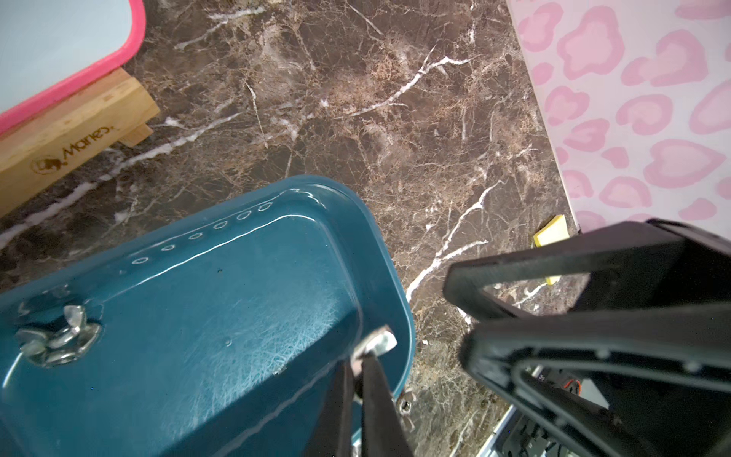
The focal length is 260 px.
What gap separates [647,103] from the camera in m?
0.383

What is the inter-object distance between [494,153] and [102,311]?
0.426 metres

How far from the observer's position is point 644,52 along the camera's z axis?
14.33 inches

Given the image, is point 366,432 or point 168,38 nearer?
point 366,432

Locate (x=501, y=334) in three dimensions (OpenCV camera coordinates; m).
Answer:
(0.041, 0.028, 0.073)

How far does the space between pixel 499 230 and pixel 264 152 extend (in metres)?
0.310

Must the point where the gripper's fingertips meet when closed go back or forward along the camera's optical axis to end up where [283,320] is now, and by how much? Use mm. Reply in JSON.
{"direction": "forward", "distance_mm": 119}

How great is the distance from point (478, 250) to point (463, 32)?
268mm

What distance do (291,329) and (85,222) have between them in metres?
0.156

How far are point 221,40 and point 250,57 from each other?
0.89 inches

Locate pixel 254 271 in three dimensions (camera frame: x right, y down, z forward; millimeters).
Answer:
(-82, 33, 206)

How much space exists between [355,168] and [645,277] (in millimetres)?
207

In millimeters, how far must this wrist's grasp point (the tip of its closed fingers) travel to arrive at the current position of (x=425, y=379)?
227

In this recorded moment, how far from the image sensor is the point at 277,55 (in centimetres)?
22.6

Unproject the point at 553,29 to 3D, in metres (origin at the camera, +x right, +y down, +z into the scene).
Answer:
(0.327, -0.309, 0.424)

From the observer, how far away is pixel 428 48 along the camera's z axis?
12.10 inches

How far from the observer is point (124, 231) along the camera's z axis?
17.5 centimetres

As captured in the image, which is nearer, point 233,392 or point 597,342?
point 597,342

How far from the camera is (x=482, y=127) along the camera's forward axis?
1.127 feet

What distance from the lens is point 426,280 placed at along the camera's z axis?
28.8 cm

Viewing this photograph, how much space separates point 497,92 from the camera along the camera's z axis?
0.361m

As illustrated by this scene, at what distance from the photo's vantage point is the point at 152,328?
0.576ft

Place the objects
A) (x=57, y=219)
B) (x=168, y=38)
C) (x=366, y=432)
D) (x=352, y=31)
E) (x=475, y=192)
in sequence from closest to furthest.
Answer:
(x=366, y=432) < (x=57, y=219) < (x=168, y=38) < (x=352, y=31) < (x=475, y=192)

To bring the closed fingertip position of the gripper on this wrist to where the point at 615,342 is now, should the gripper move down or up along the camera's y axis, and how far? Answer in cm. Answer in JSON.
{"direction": "up", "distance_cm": 2.4}

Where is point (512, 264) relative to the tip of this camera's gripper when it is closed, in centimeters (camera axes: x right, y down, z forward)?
(6.0, -3.7, 0.3)

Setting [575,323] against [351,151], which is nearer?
[575,323]

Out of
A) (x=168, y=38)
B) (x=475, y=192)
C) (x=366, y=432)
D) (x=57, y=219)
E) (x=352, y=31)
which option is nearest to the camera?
(x=366, y=432)
